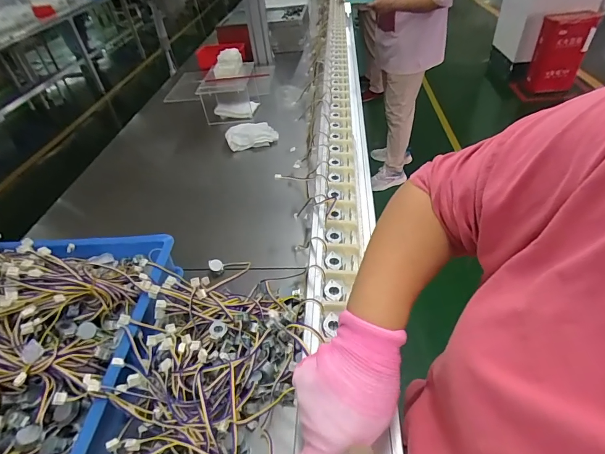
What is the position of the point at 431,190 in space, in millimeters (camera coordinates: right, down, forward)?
(124, -35, 344)

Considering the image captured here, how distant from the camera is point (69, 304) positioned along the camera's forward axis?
50.5 cm

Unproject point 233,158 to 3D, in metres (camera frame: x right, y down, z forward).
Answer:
(-0.208, -0.206, 1.066)

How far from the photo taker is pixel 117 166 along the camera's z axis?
163.5 centimetres

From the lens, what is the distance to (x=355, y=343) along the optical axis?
0.283 metres

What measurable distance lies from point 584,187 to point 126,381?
1.614 feet

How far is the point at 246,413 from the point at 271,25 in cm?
162.3

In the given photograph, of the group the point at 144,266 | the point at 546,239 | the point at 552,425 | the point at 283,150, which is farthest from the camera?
the point at 283,150

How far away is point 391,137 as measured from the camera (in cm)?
199.1

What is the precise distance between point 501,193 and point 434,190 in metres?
0.081

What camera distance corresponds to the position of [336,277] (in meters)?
0.476

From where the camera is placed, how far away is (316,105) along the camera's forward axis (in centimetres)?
93.9

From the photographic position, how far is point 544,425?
185 mm

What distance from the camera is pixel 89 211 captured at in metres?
1.760

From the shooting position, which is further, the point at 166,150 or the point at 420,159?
the point at 420,159

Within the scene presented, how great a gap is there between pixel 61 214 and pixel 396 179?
1807 mm

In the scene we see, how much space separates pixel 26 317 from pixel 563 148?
1.958 ft

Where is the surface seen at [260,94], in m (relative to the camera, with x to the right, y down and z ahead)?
(-0.156, -0.492, 1.316)

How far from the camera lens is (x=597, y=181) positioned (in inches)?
7.89

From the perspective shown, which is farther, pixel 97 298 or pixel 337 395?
pixel 97 298

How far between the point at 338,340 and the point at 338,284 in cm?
17.0

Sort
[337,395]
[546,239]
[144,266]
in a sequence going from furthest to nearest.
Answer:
[144,266], [337,395], [546,239]

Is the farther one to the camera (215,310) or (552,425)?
(215,310)
